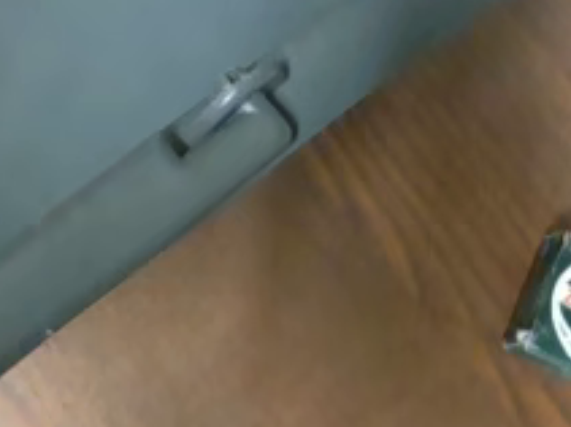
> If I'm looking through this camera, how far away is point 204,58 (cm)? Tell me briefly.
42.8 cm.
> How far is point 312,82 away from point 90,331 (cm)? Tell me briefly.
Looks like 27.8 cm.
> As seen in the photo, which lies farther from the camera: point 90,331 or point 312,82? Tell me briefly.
point 90,331
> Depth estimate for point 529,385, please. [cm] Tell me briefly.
Point 529,385 sits about 45.4 cm away.
